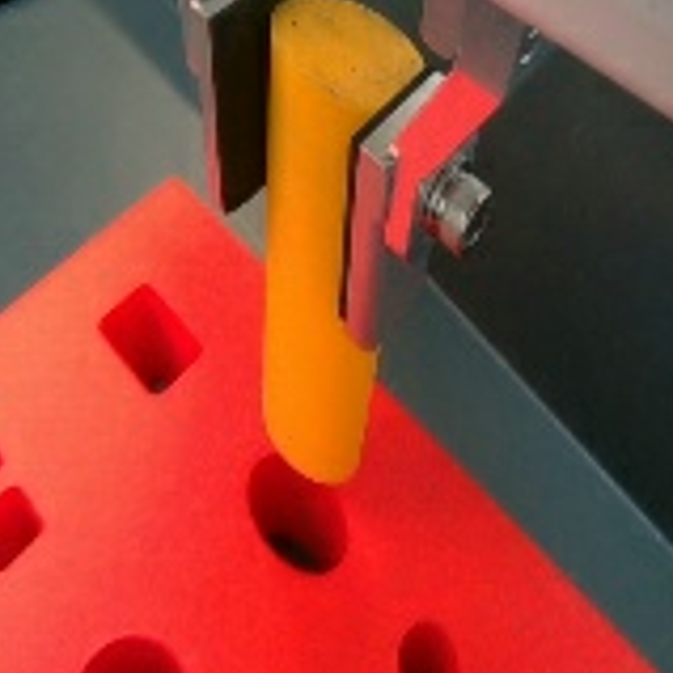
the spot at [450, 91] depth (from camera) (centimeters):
10.5
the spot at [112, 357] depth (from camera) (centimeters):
23.6
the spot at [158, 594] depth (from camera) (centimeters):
19.8
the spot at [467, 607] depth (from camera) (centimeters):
20.6
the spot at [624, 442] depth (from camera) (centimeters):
28.3
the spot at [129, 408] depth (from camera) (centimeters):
22.7
